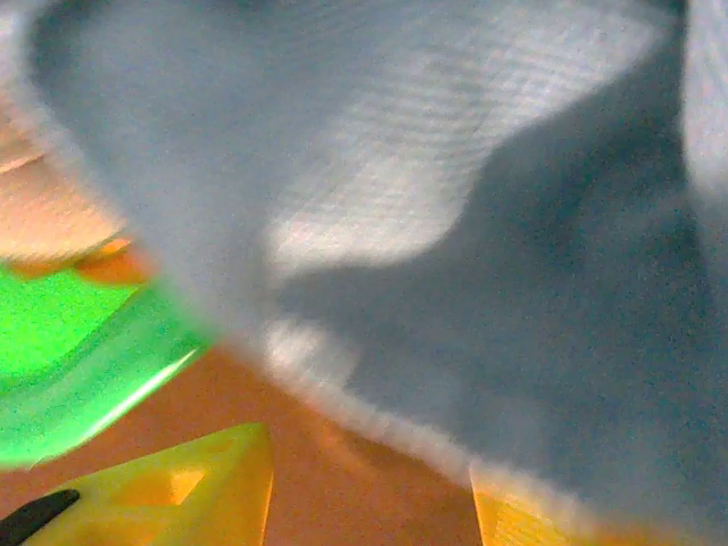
<question>Give the fingertip-relative position of the orange cloth at (x=364, y=456), gripper frame. Answer in a sentence.</question>
<answer>The move that takes the tool tip to the orange cloth at (x=364, y=456), in its own frame, is 0.1 cm left, 7.0 cm down and 6.0 cm forward.</answer>
